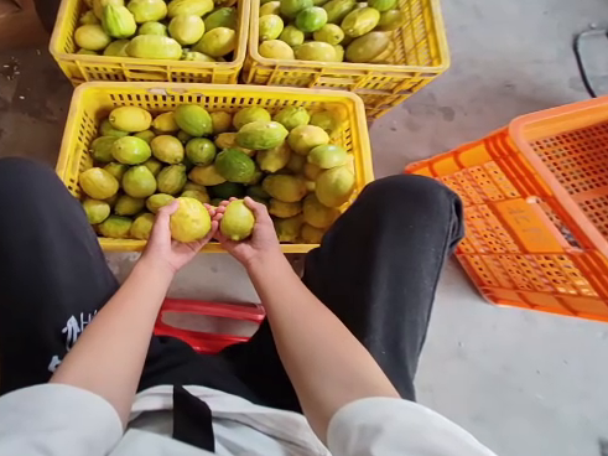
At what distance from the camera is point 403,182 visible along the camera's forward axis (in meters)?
0.485

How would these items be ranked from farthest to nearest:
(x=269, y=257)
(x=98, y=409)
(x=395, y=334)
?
(x=269, y=257), (x=395, y=334), (x=98, y=409)

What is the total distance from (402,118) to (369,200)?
1.884 ft

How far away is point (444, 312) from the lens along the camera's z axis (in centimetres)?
93.1

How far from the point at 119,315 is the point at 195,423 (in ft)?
0.433

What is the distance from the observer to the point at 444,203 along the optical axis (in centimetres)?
47.9

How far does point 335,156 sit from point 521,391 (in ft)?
2.314

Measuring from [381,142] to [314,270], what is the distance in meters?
0.583

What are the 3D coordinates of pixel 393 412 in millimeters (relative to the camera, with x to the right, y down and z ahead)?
(50, 154, 317)

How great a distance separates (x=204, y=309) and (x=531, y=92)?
3.399 ft

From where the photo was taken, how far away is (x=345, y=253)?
467 mm

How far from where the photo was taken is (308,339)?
385mm

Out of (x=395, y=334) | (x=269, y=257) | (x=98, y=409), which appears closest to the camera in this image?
(x=98, y=409)

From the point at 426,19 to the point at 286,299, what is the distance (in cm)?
72.2

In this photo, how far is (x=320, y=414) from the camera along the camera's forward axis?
0.331 metres

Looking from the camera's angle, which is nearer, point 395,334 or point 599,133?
point 395,334

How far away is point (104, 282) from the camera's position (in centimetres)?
40.6

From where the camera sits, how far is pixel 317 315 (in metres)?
0.406

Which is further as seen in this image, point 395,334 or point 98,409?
point 395,334

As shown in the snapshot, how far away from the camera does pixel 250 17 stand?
2.033ft

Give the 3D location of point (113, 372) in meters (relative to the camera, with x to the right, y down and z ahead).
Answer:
(-0.156, 0.158, 0.322)

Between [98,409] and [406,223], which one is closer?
[98,409]

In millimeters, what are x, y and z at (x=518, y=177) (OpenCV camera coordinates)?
(312, -111, 702)
